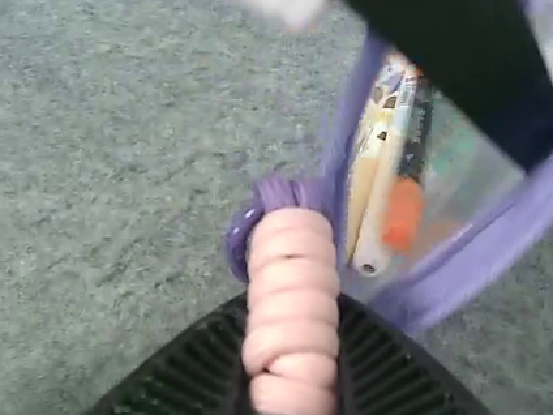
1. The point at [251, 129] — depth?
The camera is 34.9 centimetres from the point at [251, 129].
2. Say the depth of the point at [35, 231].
31.8 centimetres.
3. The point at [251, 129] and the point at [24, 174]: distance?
About 12.7 centimetres, straight-line.
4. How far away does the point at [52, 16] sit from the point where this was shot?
The point at [52, 16] sits about 44.4 centimetres away.
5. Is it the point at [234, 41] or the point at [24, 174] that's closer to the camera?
Going with the point at [24, 174].
